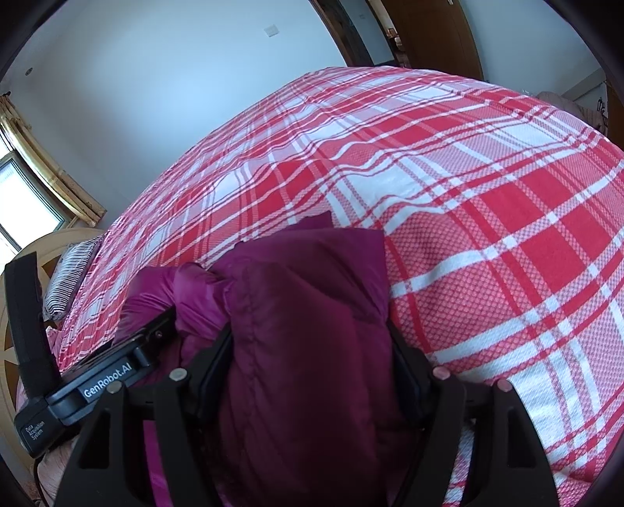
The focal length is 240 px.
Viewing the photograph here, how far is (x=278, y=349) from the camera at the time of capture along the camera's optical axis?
0.071 metres

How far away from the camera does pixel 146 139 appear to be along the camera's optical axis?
1.532 meters

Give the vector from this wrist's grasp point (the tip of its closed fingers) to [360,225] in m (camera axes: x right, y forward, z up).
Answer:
(0.034, 0.020, 0.063)

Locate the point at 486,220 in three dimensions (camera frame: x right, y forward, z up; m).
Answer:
(0.101, 0.103, 0.025)

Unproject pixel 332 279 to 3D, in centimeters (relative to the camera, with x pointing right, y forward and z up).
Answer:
(1.2, 10.1, -0.6)

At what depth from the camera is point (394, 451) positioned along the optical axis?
0.208ft

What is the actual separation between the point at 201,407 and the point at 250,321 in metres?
0.036

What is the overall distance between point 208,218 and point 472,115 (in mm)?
337

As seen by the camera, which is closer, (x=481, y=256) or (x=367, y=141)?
(x=481, y=256)

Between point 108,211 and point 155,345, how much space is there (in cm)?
229.9

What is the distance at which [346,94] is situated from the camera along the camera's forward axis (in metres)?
0.354

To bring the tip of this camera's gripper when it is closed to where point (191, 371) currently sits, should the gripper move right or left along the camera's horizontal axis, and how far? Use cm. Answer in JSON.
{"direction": "left", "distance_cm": 4.1}

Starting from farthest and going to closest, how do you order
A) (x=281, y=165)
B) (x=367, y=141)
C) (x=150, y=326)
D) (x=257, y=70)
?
(x=257, y=70)
(x=281, y=165)
(x=367, y=141)
(x=150, y=326)

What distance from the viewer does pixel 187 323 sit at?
123 millimetres

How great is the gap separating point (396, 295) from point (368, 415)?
0.063 metres

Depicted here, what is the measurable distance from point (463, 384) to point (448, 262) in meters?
0.061

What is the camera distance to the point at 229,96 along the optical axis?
4.956 ft

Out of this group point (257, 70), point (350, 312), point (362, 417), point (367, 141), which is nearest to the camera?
point (362, 417)

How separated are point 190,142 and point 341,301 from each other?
85.78 inches

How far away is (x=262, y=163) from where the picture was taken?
0.993 feet

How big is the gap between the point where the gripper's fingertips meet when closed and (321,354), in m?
0.060

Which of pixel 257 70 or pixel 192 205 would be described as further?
pixel 257 70

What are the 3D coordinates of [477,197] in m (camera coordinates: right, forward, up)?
(0.105, 0.113, 0.042)

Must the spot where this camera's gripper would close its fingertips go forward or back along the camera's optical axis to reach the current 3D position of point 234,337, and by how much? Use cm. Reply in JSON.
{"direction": "back", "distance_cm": 4.3}

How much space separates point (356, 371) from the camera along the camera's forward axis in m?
0.070

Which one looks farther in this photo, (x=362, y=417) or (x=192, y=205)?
(x=192, y=205)

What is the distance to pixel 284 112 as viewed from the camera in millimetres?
467
